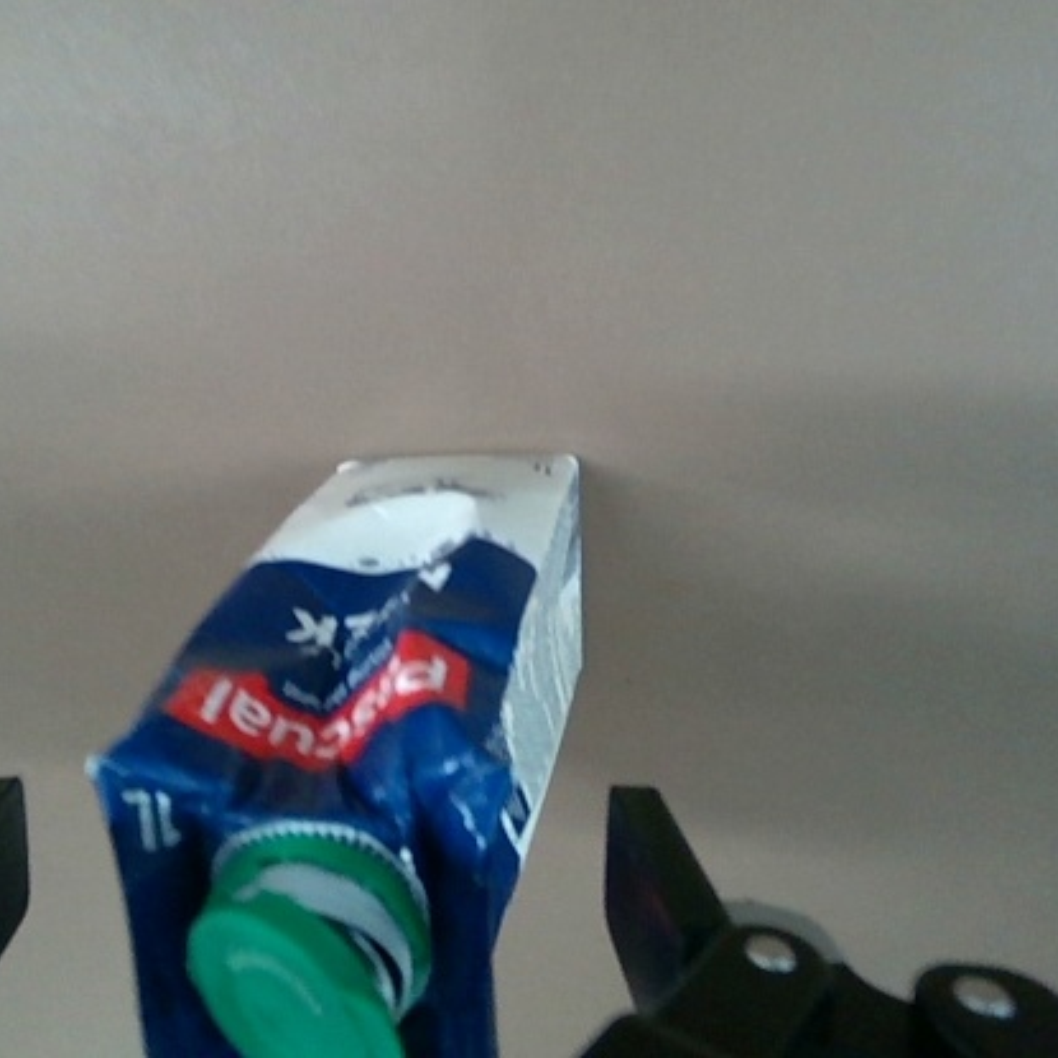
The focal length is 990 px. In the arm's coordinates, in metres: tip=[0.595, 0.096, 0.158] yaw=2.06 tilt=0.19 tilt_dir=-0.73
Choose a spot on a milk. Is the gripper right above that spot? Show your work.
Milk: at (373, 702)
Spot straight below the gripper: (326, 809)
Gap right in the picture ~ 0.009 m
Gap up in the picture ~ 0.023 m
Picture right, in the arm's axes = (cos(yaw), sin(yaw)) = (cos(2.06), sin(2.06)) = (-0.470, 0.883)
Picture up, in the arm's axes = (-sin(yaw), cos(yaw)) = (-0.883, -0.470)
Move = gap right * picture right + gap up * picture up = 0.009 * (-0.470, 0.883) + 0.023 * (-0.883, -0.470) = (-0.025, -0.003) m
New position = tip + move = (0.595, 0.096) + (-0.025, -0.003) = (0.570, 0.093) m
Distance to move = sqrt((-0.025)**2 + (-0.003)**2) = 0.025 m
Lined up (within 0.02 m)? 0.025 >= 0.02, so no
